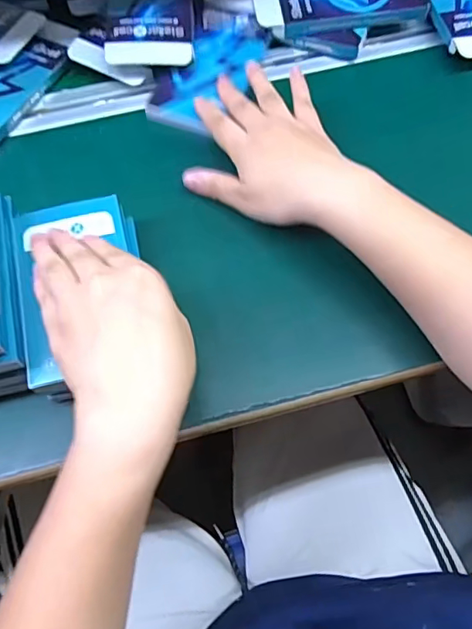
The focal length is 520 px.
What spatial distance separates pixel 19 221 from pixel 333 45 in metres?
0.323

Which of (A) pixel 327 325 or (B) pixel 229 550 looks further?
(B) pixel 229 550

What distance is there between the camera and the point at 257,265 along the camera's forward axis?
0.387 meters

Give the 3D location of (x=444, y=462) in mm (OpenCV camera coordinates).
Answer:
(393, 280, 968)

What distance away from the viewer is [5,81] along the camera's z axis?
464 mm

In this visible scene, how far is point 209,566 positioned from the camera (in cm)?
56.0

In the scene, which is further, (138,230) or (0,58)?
(0,58)

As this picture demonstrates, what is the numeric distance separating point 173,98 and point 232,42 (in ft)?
0.262

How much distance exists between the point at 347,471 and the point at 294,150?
35.2 centimetres

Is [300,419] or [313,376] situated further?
[300,419]

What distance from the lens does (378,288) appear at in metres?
0.369

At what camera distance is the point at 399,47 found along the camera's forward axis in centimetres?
49.7

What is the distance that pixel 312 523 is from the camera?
0.526m

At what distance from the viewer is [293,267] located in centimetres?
38.2

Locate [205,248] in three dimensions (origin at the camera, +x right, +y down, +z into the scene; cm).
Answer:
(-2.3, -5.1, 40.0)

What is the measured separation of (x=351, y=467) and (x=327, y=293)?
0.888 ft

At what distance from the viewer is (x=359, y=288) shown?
37.2 cm

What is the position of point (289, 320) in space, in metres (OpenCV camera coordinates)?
(0.039, 0.005, 0.375)

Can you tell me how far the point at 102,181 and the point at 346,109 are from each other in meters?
0.221

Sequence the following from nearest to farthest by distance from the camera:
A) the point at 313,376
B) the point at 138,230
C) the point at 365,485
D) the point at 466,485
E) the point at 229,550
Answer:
the point at 313,376
the point at 138,230
the point at 365,485
the point at 229,550
the point at 466,485

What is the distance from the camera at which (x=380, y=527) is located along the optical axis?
0.506 metres

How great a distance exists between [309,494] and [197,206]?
0.326 m

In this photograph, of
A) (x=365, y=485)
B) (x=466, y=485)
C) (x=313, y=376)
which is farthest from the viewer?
(x=466, y=485)
